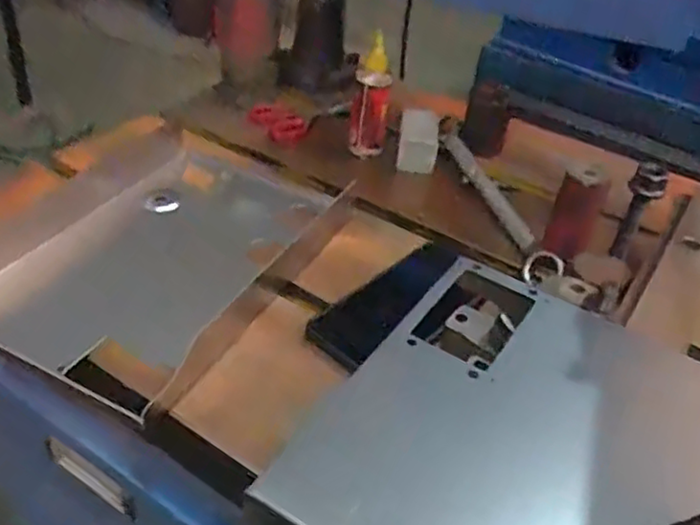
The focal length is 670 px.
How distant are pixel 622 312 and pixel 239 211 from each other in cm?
42.0

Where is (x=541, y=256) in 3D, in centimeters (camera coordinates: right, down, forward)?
(16.9, -0.5, 59.3)

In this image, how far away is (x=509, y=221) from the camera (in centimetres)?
65.5

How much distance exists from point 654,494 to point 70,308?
1.700 ft

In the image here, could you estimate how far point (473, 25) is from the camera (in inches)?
41.76

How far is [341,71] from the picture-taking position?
3.153ft

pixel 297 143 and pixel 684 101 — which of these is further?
pixel 684 101

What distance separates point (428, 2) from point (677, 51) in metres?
0.42

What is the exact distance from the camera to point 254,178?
0.74 meters

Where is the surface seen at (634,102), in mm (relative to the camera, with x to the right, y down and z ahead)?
(479, -269, 1133)

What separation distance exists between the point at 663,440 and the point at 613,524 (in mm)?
59

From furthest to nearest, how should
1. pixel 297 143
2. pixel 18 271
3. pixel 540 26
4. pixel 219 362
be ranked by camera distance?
1. pixel 540 26
2. pixel 297 143
3. pixel 18 271
4. pixel 219 362

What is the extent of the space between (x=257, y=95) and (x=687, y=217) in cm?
54.0

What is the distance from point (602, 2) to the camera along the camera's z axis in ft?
3.49

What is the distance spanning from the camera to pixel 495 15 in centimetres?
105.8

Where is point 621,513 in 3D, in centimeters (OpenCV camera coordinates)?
(11.6, 10.6, 28.6)

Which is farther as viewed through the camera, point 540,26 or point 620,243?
point 540,26

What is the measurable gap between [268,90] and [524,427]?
666 millimetres

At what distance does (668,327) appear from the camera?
45.5 centimetres

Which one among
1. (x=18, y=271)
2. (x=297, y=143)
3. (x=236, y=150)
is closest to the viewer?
(x=18, y=271)

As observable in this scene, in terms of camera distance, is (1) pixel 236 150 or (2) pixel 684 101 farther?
(2) pixel 684 101

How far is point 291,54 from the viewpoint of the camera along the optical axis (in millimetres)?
896

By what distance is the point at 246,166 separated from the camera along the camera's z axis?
0.74 m
